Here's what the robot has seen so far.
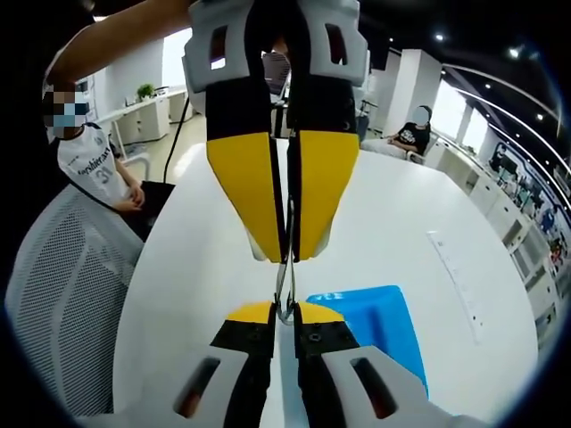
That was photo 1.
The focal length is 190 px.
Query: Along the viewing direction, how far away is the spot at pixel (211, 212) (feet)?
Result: 1.1 feet
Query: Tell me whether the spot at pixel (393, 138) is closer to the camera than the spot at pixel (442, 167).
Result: yes
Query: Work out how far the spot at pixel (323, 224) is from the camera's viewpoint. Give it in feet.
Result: 0.2 feet
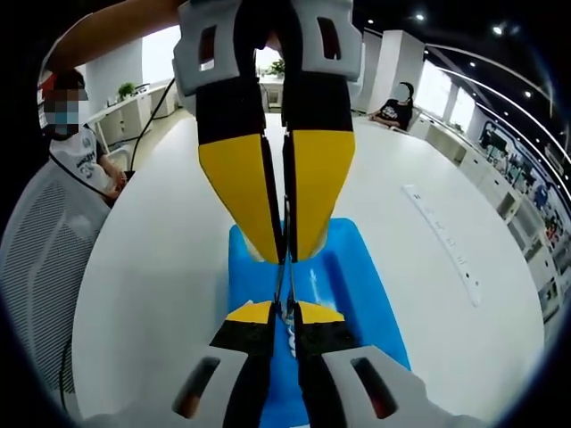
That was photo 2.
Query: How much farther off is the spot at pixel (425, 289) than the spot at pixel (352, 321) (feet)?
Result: 0.1 feet
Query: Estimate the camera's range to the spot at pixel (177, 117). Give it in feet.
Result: 9.5 feet
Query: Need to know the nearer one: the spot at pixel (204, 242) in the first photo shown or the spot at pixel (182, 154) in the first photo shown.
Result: the spot at pixel (204, 242) in the first photo shown
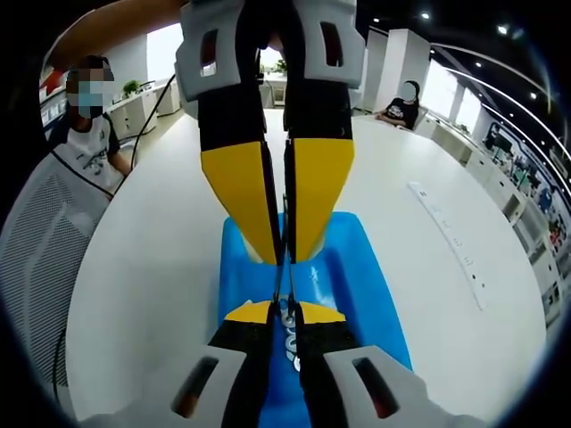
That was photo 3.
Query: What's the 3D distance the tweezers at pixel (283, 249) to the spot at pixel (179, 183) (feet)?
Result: 0.9 feet
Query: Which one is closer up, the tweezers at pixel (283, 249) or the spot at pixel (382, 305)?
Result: the tweezers at pixel (283, 249)
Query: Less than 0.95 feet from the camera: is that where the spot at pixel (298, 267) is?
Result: yes
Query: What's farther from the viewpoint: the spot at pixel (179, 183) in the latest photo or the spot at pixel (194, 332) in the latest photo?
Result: the spot at pixel (179, 183) in the latest photo
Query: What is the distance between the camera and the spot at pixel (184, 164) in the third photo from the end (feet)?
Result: 6.2 feet
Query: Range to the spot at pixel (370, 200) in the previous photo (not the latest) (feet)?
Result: 1.0 feet
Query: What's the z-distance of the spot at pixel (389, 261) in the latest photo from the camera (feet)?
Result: 0.7 feet
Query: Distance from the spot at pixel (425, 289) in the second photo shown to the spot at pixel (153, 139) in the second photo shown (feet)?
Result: 10.5 feet
